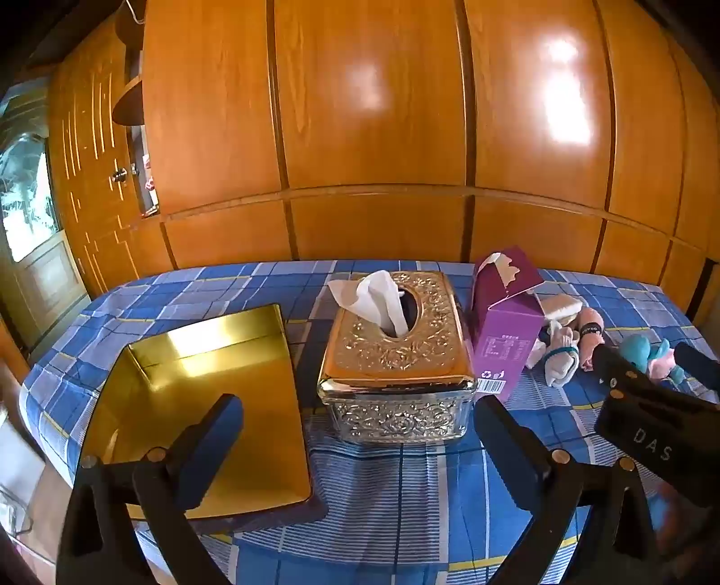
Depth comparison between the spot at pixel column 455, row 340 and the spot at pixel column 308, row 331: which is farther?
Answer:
the spot at pixel column 308, row 331
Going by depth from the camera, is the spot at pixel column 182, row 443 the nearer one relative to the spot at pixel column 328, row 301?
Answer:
yep
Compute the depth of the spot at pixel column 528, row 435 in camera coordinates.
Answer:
6.8 cm
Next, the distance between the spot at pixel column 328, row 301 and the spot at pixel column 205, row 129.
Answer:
49.2 cm
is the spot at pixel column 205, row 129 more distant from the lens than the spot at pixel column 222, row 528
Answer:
yep
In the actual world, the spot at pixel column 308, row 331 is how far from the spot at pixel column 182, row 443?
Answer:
32.7 cm
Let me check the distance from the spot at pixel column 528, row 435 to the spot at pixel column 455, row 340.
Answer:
13.8 cm
